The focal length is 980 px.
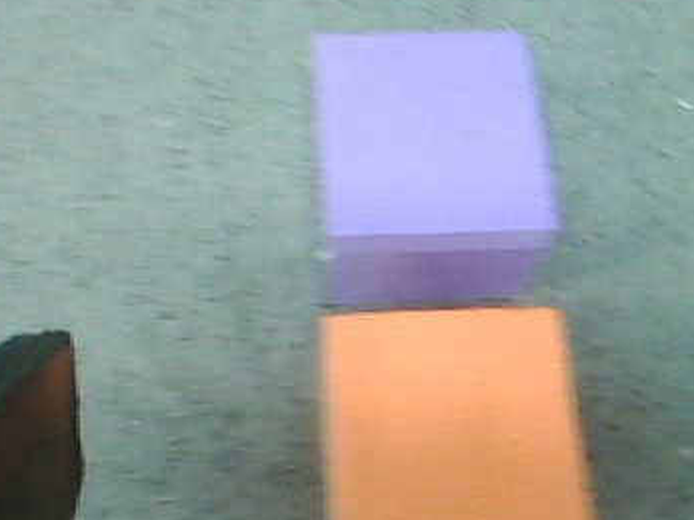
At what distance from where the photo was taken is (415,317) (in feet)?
0.80

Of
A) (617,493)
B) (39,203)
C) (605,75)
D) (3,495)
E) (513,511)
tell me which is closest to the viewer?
(3,495)

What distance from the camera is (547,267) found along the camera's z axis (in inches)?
12.32

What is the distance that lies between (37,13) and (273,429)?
165 mm

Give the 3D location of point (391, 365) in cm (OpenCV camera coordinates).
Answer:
(1.1, 2.5, 23.9)

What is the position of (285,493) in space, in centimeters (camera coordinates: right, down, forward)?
(-1.7, 6.5, 28.7)

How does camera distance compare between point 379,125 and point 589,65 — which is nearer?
point 379,125

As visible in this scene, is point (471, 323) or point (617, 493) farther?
point (617, 493)

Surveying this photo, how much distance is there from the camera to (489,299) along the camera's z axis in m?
0.31

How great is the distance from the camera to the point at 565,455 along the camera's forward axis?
0.23 meters

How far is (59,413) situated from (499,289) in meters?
0.21

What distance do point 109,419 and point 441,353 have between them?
10.8 cm

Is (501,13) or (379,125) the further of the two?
(501,13)

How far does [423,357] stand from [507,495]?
3.7 cm

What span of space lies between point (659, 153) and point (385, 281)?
0.367 ft

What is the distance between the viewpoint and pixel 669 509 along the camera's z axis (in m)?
0.29

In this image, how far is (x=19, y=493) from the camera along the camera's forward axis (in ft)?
0.31

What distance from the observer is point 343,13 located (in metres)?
0.34

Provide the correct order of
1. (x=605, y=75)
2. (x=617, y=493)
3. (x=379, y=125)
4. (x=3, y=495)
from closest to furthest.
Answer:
1. (x=3, y=495)
2. (x=379, y=125)
3. (x=617, y=493)
4. (x=605, y=75)

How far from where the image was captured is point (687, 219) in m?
0.32

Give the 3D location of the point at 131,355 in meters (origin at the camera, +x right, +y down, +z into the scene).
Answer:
(-0.064, 0.028, 0.300)

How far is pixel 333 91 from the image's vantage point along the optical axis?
266 mm

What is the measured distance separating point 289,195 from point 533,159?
0.09 meters
